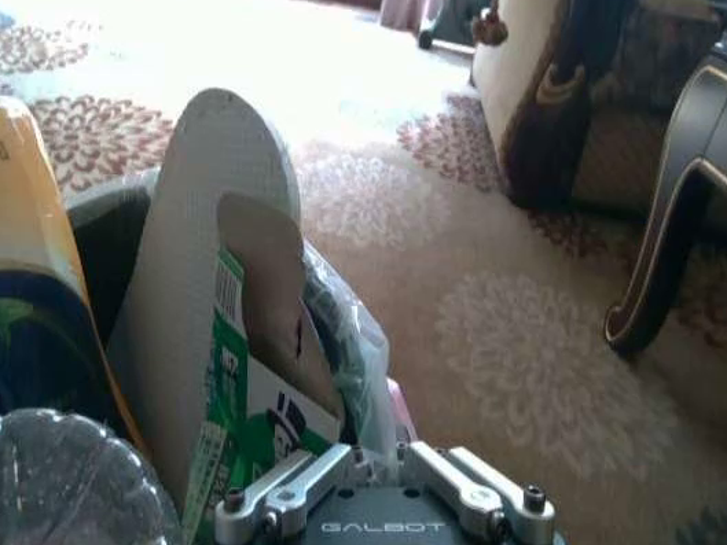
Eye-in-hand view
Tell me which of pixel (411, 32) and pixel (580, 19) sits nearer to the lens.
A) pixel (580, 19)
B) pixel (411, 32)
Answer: A
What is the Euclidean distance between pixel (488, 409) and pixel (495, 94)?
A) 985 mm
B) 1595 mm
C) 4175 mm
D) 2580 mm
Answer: A
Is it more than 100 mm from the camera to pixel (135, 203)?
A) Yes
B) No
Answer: A
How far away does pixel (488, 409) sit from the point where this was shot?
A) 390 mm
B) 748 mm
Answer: B
